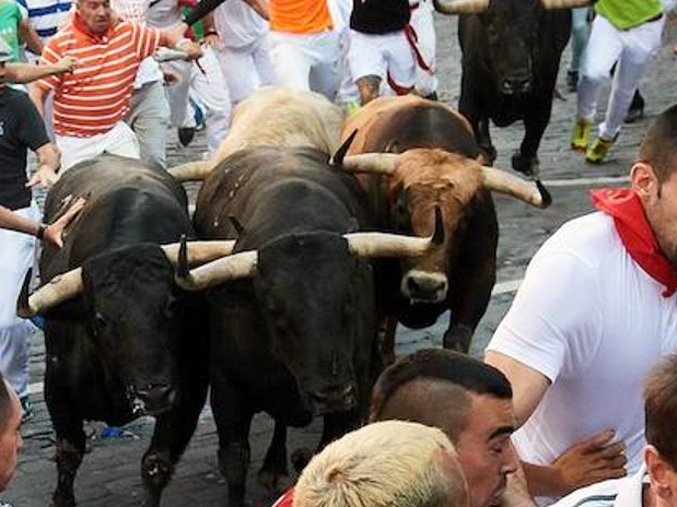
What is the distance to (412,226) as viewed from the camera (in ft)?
32.6

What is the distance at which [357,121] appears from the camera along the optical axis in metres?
11.2

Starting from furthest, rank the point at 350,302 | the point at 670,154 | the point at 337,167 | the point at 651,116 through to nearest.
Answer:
the point at 651,116 > the point at 337,167 > the point at 350,302 > the point at 670,154

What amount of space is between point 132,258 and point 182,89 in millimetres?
7243

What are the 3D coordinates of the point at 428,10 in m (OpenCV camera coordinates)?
(0.73, -1.99, 16.41)

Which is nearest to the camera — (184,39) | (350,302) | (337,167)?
(350,302)

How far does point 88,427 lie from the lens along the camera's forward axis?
33.4ft

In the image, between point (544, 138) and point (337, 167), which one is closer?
point (337, 167)

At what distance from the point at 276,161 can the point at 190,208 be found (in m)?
2.75

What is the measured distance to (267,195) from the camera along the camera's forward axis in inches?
350

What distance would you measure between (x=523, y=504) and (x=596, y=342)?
0.64m

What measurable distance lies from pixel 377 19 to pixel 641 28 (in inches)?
78.4

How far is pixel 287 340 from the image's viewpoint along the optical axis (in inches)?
322

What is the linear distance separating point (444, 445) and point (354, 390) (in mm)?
4869

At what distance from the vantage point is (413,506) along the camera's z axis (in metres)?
3.09

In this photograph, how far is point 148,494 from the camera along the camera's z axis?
8.46 m

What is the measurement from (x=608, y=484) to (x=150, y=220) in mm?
5096

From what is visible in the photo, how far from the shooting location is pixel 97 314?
331 inches

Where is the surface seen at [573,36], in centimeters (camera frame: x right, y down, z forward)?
(194, -179, 1660)

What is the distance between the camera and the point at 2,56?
10.2 m

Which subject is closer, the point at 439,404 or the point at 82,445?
the point at 439,404

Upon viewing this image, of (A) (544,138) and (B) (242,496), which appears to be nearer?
(B) (242,496)

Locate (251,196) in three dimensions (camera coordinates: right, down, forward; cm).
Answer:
(-40, -26, 913)
